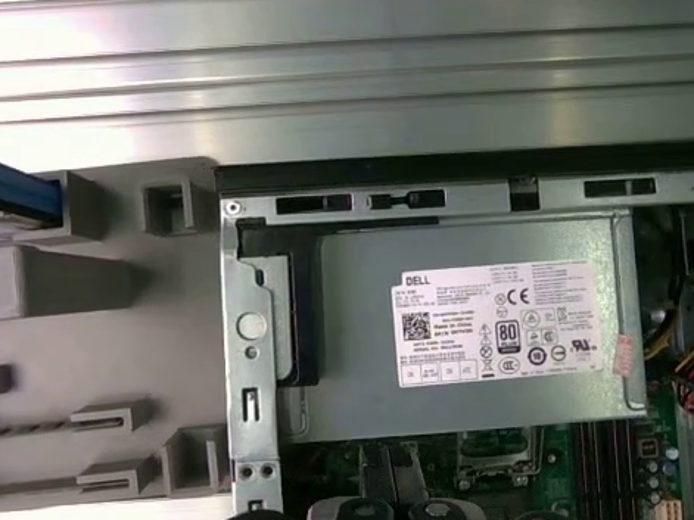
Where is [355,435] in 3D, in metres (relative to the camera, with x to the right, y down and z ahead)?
(0.003, 0.064, 0.215)

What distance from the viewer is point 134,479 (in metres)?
0.339

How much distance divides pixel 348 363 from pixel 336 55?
0.778ft

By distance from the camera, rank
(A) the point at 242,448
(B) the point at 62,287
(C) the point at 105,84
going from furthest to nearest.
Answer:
(C) the point at 105,84, (B) the point at 62,287, (A) the point at 242,448

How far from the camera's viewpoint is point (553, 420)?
21.6 cm

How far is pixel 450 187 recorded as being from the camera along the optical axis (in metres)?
0.208

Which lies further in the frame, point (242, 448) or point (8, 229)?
point (8, 229)

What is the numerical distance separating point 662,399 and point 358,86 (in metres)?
0.274

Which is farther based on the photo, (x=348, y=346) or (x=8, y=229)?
(x=8, y=229)

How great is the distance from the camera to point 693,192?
0.691ft

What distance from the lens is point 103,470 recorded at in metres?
0.345

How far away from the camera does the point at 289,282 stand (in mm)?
204

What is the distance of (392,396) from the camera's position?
0.707 feet

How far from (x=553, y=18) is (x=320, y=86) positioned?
0.531 feet

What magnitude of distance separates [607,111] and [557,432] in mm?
210

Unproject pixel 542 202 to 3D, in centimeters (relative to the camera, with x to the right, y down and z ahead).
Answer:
(7.1, -2.1, 20.9)

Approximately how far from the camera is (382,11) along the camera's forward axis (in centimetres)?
38.0

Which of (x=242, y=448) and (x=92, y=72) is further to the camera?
(x=92, y=72)

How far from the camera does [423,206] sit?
0.208m

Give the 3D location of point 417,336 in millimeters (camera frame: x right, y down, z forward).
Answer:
(26, 28, 216)

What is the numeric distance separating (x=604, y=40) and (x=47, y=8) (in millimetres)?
368

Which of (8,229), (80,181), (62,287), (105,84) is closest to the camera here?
(62,287)

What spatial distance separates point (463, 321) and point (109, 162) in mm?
265
